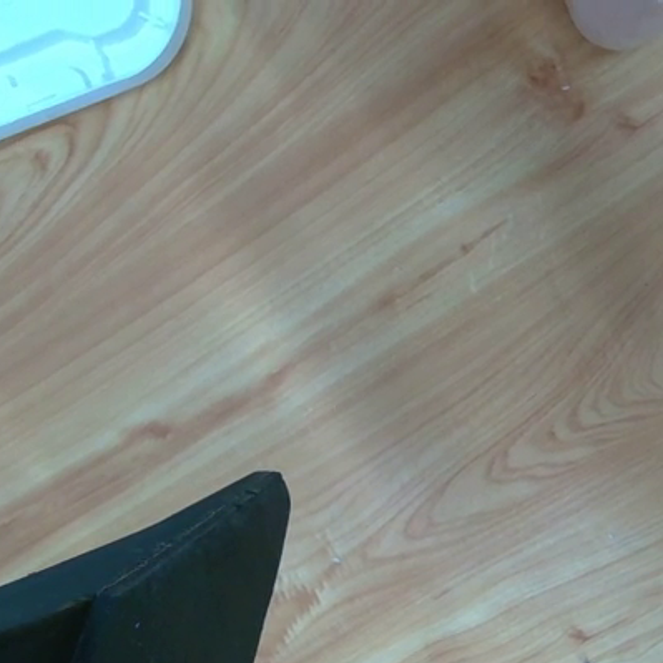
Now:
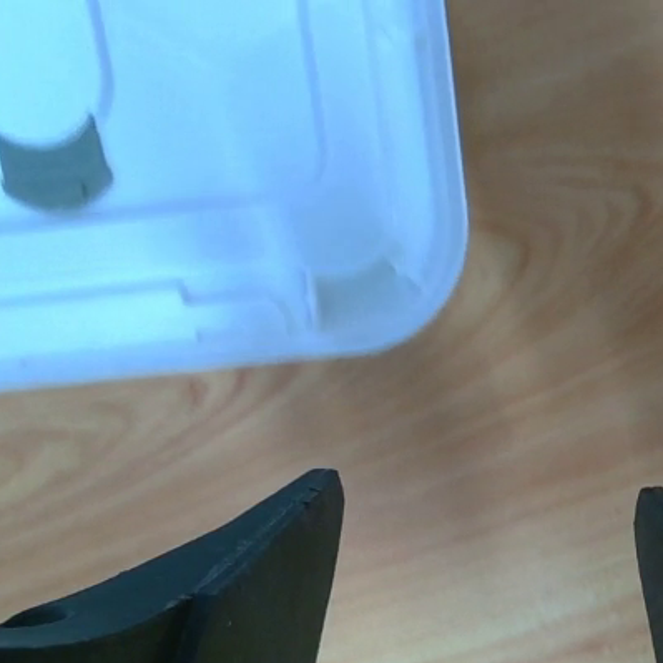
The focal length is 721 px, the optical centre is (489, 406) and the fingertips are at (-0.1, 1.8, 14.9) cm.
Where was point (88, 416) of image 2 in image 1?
out of view
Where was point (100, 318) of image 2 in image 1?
out of view
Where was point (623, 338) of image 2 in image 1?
[335, 36]
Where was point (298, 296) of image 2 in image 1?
[88, 59]
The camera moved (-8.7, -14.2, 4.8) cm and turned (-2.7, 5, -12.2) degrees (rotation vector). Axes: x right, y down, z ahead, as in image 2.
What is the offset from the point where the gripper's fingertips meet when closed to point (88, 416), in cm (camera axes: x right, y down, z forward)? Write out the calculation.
In image 1: out of view, so can't triangulate
Estimated depth ≈ 21.1 cm
Right of the camera ≈ -11.9 cm
Down from the camera ≈ 0.3 cm
From the fingertips = (right, down, depth) - fingertips = (-11.9, 0.3, 21.1) - (-0.1, 1.8, 14.9) = (-11.8, -1.5, 6.2) cm
Between the fingers? no
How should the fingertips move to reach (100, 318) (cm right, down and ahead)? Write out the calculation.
In image 1: out of view, so can't triangulate
Estimated depth ≈ 19.9 cm
Right of the camera ≈ -10.9 cm
Down from the camera ≈ -2.5 cm
From the fingertips = (right, down, depth) - fingertips = (-10.9, -2.5, 19.9) - (-0.1, 1.8, 14.9) = (-10.8, -4.3, 5.0) cm
Between the fingers? no
